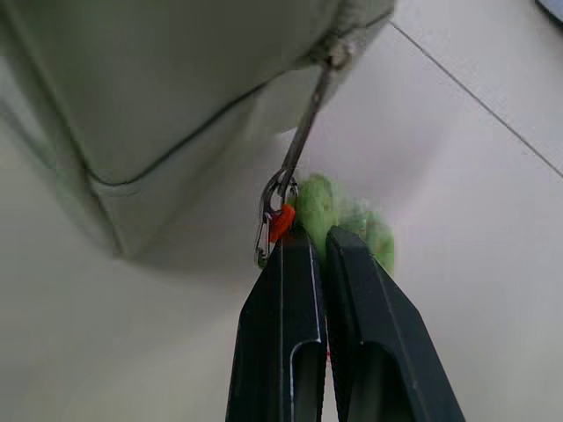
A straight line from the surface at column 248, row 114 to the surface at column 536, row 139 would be 9.1 inches long.
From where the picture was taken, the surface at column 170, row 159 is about 3.4 inches away.
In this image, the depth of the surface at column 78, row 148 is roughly 2.7 inches.
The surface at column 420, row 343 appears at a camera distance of 2.4 inches.
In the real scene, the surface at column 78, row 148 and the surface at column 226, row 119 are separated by 1.3 inches, point to point.
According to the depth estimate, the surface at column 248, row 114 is 3.7 inches from the camera.
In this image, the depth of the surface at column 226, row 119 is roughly 3.4 inches.
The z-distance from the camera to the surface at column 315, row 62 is 3.1 inches.
